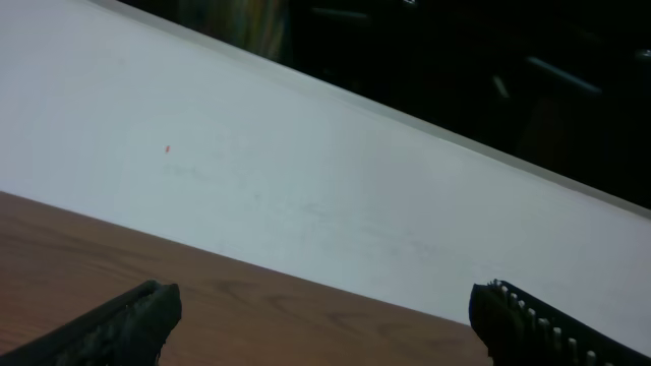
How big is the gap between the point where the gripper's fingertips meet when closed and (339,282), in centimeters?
61.1

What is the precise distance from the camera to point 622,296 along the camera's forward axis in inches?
30.05

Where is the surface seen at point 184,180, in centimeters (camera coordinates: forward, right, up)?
(60.5, -26.3, 0.5)

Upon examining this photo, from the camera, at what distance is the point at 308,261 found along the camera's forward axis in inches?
26.16

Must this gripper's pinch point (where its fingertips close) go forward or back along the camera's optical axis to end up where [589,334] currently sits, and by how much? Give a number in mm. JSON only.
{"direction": "back", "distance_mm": 32}

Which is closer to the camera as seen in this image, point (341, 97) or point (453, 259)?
point (341, 97)

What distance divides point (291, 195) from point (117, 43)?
391 mm

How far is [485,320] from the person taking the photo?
8.7cm

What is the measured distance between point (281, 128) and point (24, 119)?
433 mm

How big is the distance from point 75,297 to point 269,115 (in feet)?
1.267

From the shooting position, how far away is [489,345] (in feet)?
0.279

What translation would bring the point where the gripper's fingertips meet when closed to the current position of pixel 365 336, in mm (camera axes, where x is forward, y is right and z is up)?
(468, 65, -227)

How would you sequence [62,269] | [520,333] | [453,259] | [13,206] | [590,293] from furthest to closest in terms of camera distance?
[590,293] → [453,259] → [13,206] → [62,269] → [520,333]

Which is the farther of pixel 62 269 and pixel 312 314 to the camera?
pixel 312 314

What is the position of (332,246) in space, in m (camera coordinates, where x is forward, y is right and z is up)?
(0.662, 0.008, -0.126)

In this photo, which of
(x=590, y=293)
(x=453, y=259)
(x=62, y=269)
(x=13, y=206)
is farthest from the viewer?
(x=590, y=293)

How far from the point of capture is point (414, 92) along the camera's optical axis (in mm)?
677

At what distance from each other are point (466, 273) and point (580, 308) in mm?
309

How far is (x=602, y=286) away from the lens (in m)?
0.752

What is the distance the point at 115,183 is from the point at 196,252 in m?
0.192

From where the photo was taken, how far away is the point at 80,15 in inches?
20.92

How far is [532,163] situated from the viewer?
2.421 feet

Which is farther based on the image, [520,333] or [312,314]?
[312,314]

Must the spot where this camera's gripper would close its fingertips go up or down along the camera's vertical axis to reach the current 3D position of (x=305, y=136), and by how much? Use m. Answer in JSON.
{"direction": "up", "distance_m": 0.119}

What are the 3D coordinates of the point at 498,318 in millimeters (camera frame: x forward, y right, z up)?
(80, 42, -33)

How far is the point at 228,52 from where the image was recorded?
57.1 centimetres

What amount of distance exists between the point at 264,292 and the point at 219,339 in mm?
147
